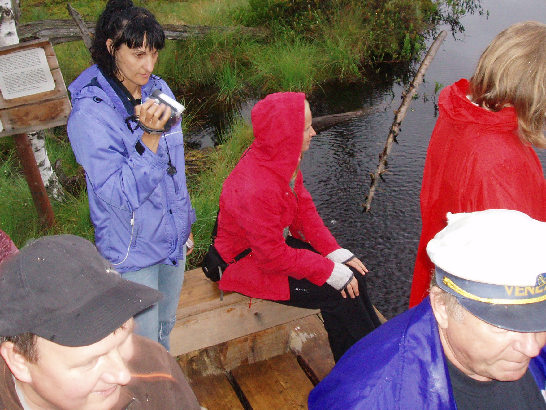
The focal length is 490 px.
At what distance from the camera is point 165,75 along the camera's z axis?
8015mm

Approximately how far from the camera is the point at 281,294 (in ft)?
8.39

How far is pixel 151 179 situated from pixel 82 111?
41 centimetres

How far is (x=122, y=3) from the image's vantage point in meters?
2.26

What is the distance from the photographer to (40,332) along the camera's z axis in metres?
1.08

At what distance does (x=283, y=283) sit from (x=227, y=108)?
5.62 metres

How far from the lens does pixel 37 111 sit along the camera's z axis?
306 cm

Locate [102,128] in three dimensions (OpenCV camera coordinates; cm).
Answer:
(-72, -33, 205)

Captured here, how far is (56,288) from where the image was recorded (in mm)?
1120

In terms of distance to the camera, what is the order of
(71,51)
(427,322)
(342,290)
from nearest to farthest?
(427,322)
(342,290)
(71,51)

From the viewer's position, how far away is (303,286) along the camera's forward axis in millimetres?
2576

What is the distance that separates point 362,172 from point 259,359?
3401 mm

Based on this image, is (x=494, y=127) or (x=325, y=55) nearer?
(x=494, y=127)

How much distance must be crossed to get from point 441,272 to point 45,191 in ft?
11.1

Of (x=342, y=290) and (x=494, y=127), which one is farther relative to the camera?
(x=342, y=290)

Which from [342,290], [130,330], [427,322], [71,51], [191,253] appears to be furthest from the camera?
[71,51]

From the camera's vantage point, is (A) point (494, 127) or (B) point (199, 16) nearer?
(A) point (494, 127)

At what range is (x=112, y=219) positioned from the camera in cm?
217

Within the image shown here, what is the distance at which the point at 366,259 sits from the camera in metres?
4.71

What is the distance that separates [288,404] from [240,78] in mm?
6253

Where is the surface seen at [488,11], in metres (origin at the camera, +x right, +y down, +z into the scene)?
(4.51, -4.06, 10.38)

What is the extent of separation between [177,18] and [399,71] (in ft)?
13.7

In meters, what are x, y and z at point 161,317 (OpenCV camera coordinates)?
(-0.54, 0.54, 2.39)
